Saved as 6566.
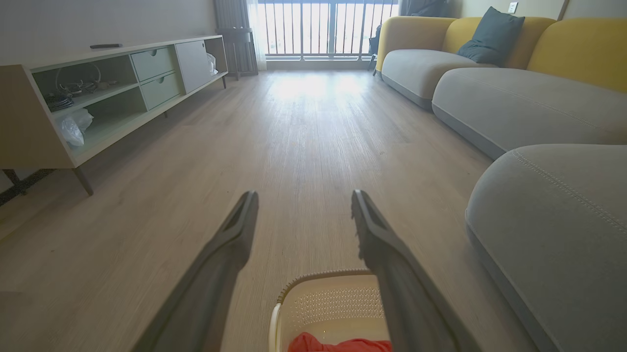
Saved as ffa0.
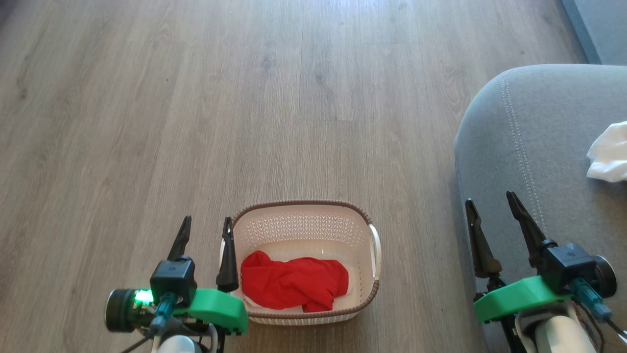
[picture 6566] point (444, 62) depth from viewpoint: 160.8 cm
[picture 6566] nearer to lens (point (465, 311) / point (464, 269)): Point (465, 311)
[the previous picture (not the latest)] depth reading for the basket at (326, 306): 51.3 cm
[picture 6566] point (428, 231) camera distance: 77.7 cm
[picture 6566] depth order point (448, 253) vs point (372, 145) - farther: Point (372, 145)
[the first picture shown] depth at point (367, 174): 106.8 cm
